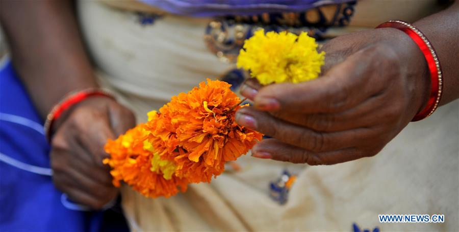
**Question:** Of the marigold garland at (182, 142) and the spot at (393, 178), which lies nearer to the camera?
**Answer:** It looks like the marigold garland at (182, 142) is nearer.

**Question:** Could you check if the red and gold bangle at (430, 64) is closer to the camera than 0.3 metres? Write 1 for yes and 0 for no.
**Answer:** 0

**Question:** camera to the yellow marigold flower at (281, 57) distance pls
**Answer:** Depth: 40.7 centimetres.

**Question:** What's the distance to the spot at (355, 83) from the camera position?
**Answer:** Maybe 41.6 centimetres.

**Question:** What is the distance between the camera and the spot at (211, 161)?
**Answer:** About 44.6 centimetres.

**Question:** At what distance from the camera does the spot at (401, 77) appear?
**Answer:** About 43.7 centimetres.

